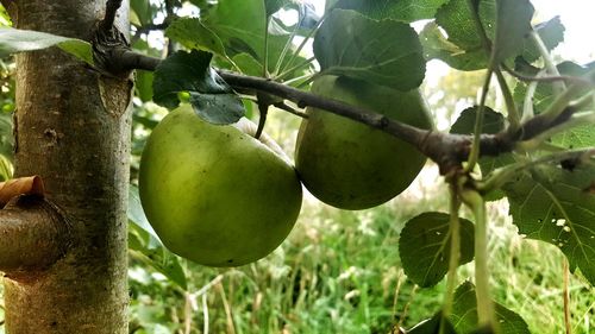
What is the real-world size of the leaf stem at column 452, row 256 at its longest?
5.8 centimetres.
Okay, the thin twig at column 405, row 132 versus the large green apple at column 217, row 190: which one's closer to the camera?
It's the thin twig.
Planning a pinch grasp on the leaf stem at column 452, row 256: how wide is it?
Roughly 0.4 centimetres.
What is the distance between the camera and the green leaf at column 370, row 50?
It's 45.6 centimetres away.
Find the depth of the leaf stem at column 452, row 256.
Somewhere near 37.5 centimetres.
